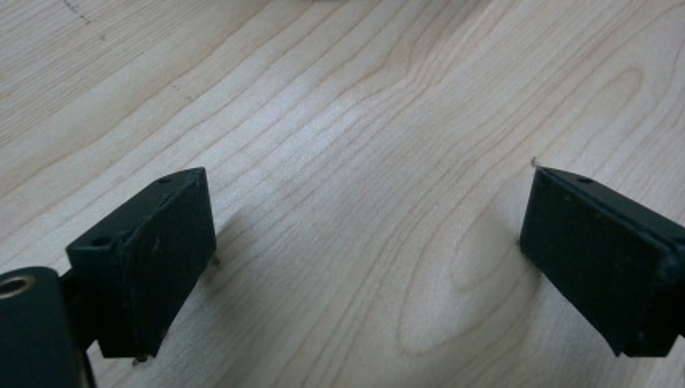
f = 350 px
Give me the depth of the spot at pixel x=629, y=173.
=> 10.7 cm
how far away is the spot at pixel x=283, y=73 from the camera in this shot
=> 12.2 cm
If I'm looking through this camera, how far away is the spot at pixel x=115, y=164?
=> 10.9 cm
